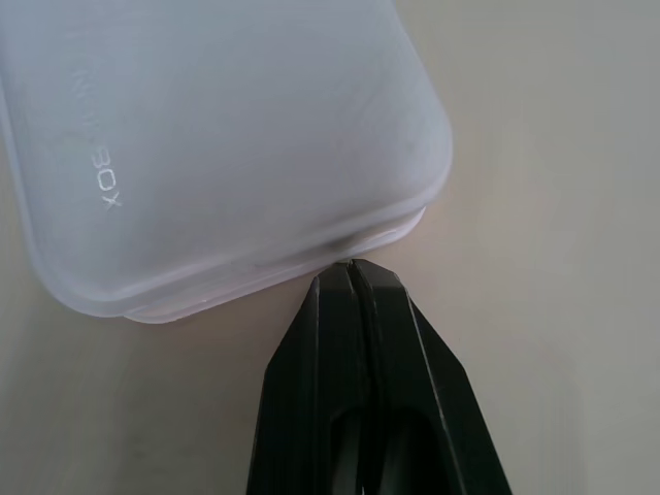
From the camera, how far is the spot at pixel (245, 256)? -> 85 mm.
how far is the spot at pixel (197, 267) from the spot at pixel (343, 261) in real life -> 33 mm.
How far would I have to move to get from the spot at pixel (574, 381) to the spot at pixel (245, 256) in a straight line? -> 81 mm.
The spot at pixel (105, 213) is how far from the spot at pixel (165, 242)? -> 15 mm.
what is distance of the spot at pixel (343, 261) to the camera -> 95 mm.
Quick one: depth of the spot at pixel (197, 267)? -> 84 mm.
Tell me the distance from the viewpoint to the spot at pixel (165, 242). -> 85 mm.
